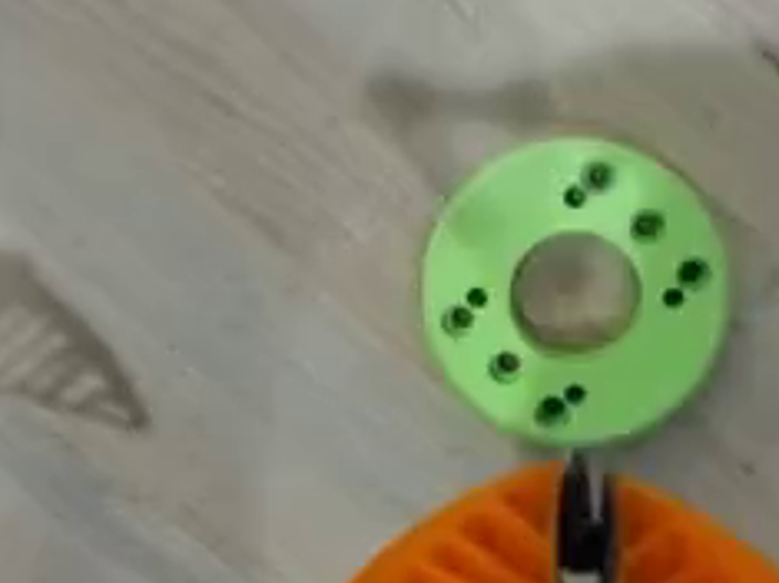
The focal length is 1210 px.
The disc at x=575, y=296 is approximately 8.8 cm in width.
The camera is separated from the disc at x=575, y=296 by 36.5 cm.
